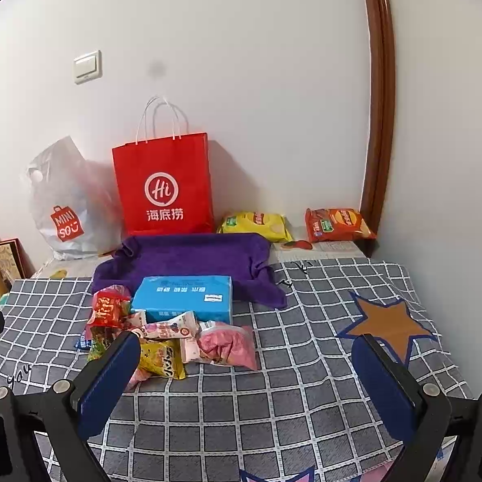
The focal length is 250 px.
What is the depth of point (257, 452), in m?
0.219
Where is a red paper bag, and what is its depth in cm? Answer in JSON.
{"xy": [162, 175], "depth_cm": 53.1}
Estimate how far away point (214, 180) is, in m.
0.655
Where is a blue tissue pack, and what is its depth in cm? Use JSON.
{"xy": [164, 296], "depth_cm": 36.5}
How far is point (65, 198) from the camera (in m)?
0.479
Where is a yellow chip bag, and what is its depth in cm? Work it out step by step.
Location: (269, 225)
Edges: (222, 223), (286, 229)
Span in pixels = sqrt((286 - 222)^2 + (229 - 223)^2) = 64 px
True span: about 16.5 cm
Distance = focal length * true span / span in pixels = 250 * 16.5 / 64 = 64.5 cm
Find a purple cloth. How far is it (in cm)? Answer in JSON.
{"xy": [239, 256], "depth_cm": 56.4}
